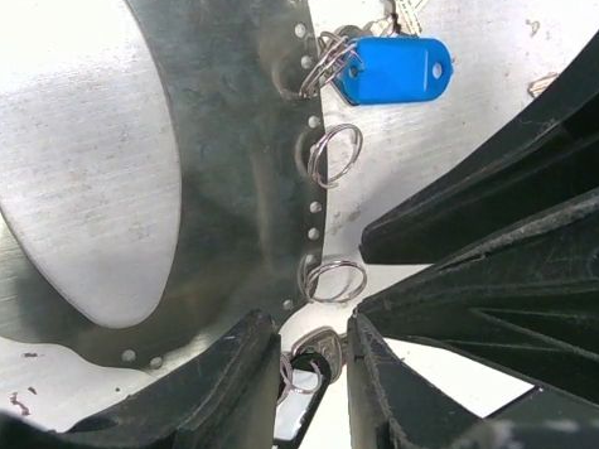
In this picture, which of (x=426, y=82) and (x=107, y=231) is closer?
(x=107, y=231)

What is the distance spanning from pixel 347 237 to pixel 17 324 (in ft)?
0.366

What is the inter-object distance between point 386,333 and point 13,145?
0.117 metres

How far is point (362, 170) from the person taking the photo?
20.1 centimetres

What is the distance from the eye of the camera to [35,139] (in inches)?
5.98

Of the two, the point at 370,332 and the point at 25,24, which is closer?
the point at 370,332

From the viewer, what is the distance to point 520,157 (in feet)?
0.458

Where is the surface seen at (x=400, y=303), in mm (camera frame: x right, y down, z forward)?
(28, 22, 151)

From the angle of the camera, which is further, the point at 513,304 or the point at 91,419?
the point at 513,304

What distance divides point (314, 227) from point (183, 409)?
122 mm

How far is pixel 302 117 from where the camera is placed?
0.607ft

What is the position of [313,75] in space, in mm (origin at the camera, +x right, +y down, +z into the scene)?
(5, -49, 184)

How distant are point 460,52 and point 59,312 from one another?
16.8 centimetres

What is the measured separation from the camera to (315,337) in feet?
0.678

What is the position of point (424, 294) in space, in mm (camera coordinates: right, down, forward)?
(34, 19, 145)

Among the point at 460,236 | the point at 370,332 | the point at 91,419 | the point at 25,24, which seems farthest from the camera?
the point at 460,236

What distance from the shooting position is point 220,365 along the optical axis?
100 mm

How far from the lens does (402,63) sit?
192 millimetres

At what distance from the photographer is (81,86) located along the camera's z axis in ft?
0.506

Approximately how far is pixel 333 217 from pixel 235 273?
0.041 meters

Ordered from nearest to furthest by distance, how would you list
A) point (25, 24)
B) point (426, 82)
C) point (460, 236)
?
point (25, 24) < point (460, 236) < point (426, 82)

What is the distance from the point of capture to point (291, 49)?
0.586 ft

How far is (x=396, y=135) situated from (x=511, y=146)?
0.065 meters
